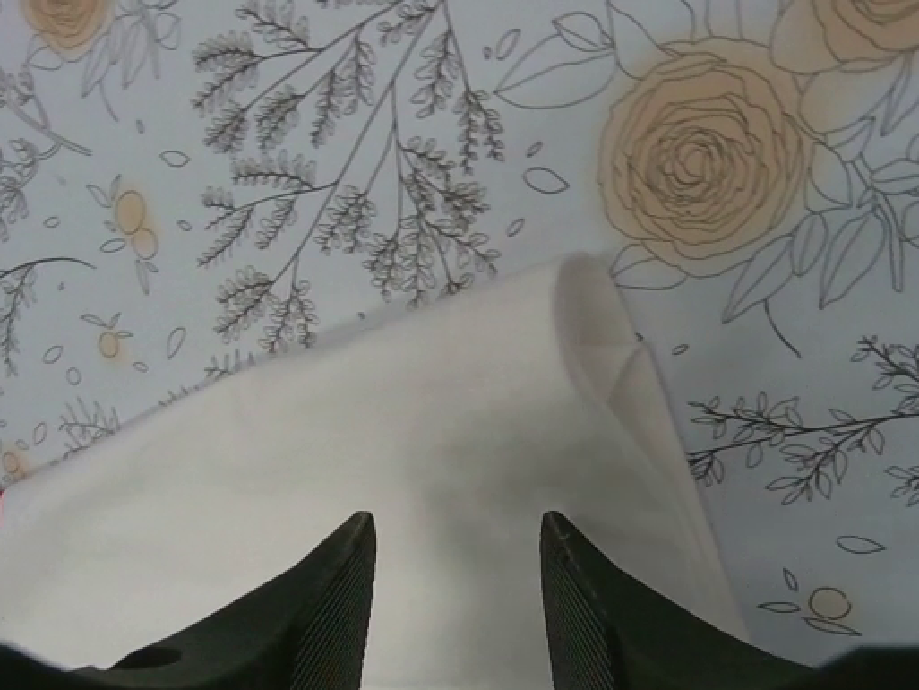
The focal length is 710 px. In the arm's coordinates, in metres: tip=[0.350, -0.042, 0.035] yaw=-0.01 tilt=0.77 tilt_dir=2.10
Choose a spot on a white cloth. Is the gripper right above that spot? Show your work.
White cloth: at (495, 407)
Spot straight below the gripper: (486, 507)
Gap right in the image: about 0.005 m
Gap up in the image: about 0.024 m
Image right, in the arm's axes = (cos(yaw), sin(yaw)) = (cos(-0.01), sin(-0.01)) = (1.000, -0.010)
Image up, in the arm's axes = (-sin(yaw), cos(yaw)) = (0.010, 1.000)
Move = gap right * image right + gap up * image up = 0.005 * (1.000, -0.010) + 0.024 * (0.010, 1.000) = (0.005, 0.024) m
Goal = tip + move = (0.350, -0.042) + (0.005, 0.024) = (0.355, -0.018) m
Length of the move = sqrt(0.005^2 + 0.024^2) = 0.025 m
Lined up (within 0.02 m)? 0.025 >= 0.02, so no
